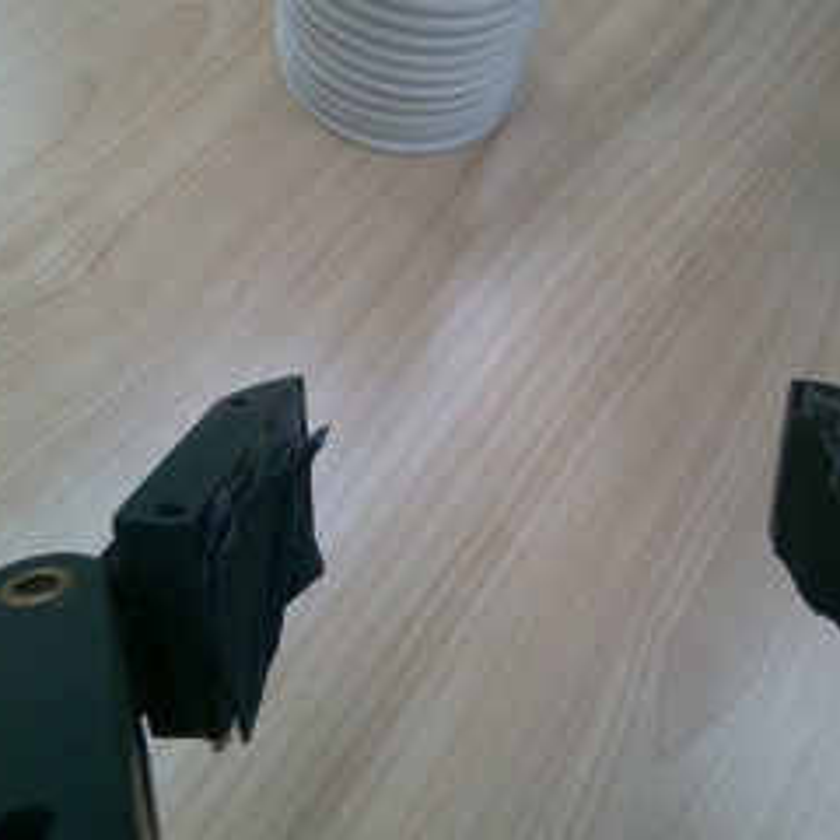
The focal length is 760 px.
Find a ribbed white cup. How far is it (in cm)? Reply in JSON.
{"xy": [400, 68], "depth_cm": 19.6}
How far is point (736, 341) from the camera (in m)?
0.22
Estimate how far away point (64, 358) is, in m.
0.18
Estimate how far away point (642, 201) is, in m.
0.23
